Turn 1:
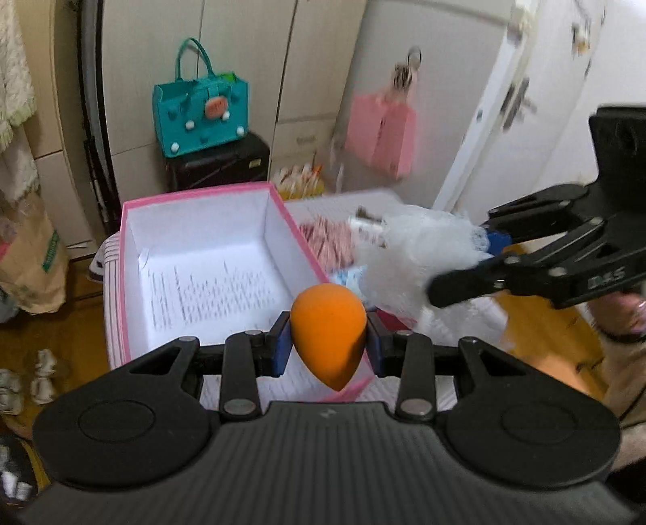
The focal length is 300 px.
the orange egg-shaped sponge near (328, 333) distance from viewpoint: 5.0 in
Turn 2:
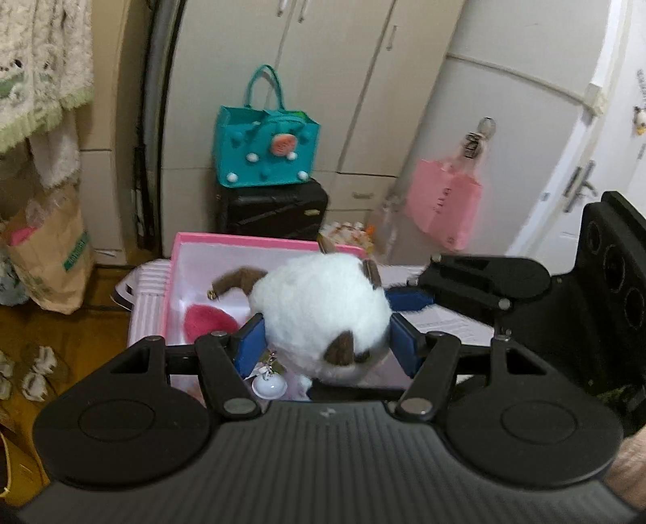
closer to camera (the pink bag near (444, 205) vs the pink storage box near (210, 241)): The pink storage box
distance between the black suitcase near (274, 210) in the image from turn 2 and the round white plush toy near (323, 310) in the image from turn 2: 31.3 in
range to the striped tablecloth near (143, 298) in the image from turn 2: 12.7 in
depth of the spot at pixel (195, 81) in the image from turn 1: 31.1 in
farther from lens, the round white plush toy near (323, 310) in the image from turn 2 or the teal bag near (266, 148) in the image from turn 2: The teal bag
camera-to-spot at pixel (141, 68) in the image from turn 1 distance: 26.7 in
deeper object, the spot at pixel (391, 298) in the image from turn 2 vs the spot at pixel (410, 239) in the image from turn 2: The spot at pixel (410, 239) in the image from turn 2
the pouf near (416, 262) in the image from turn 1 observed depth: 6.0 in
